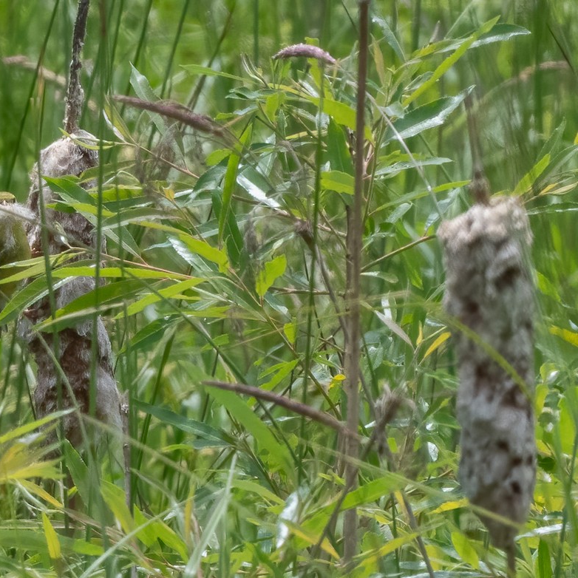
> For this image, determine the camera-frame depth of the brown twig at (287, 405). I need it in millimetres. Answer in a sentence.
The distance between the lens and the brown twig at (287, 405) is 1003 millimetres.
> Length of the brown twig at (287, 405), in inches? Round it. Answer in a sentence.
End to end, the brown twig at (287, 405) spans about 4 inches.
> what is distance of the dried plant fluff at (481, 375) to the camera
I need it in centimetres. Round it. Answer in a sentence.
The camera is separated from the dried plant fluff at (481, 375) by 94 centimetres.
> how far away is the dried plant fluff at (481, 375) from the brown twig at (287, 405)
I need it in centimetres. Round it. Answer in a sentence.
In the real scene, the brown twig at (287, 405) and the dried plant fluff at (481, 375) are separated by 13 centimetres, point to point.
